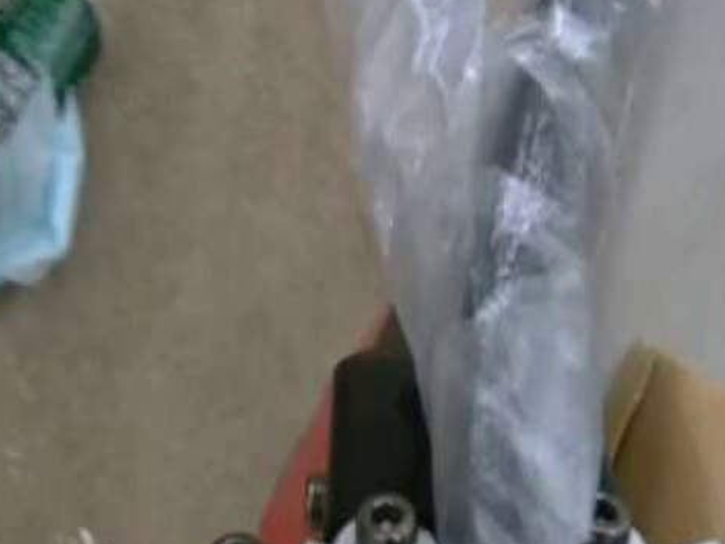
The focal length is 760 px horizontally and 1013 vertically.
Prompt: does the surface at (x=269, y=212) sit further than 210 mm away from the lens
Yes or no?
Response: Yes

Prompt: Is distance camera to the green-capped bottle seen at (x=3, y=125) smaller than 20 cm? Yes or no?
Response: No

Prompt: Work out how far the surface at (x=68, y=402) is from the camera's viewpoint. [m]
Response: 0.425 m

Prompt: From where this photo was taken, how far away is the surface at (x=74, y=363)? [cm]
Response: 43.4 cm

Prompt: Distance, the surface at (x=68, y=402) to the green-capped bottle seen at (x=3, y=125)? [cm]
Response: 11.7 cm

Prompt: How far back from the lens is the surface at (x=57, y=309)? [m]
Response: 0.443 m

